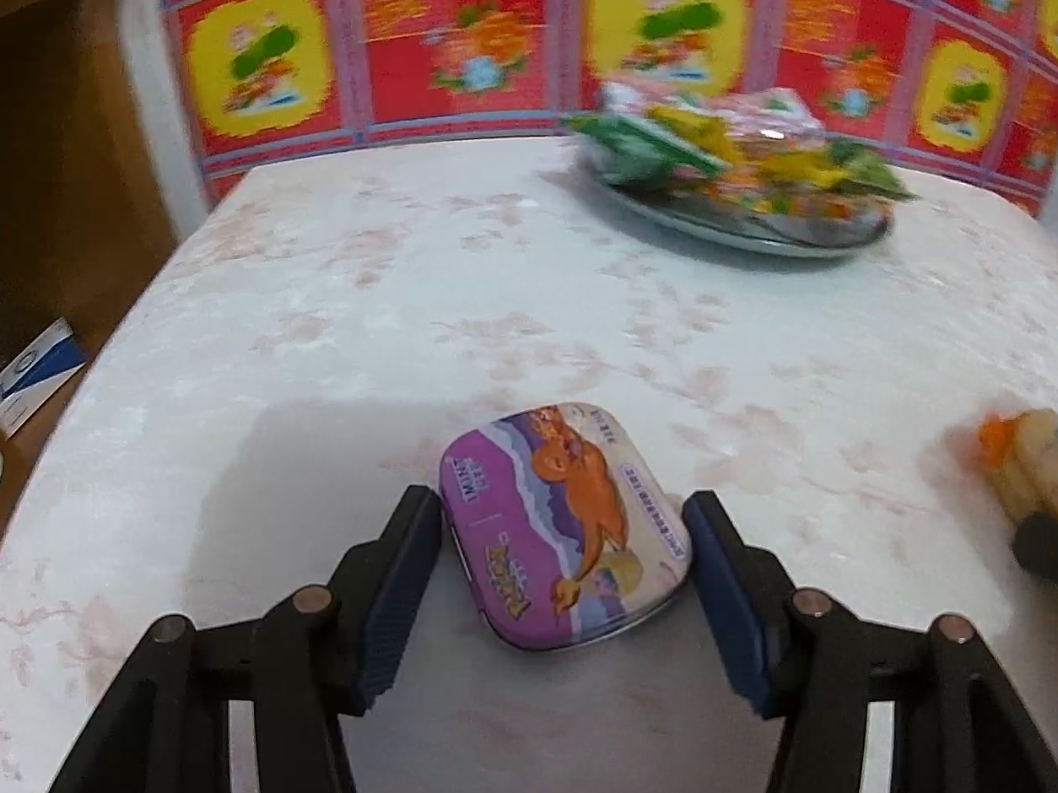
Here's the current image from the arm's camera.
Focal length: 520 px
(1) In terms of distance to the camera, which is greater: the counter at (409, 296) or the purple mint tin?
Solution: the counter
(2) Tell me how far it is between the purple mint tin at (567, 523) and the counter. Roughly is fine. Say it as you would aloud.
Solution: twelve centimetres
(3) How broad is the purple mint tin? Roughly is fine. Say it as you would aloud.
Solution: five centimetres
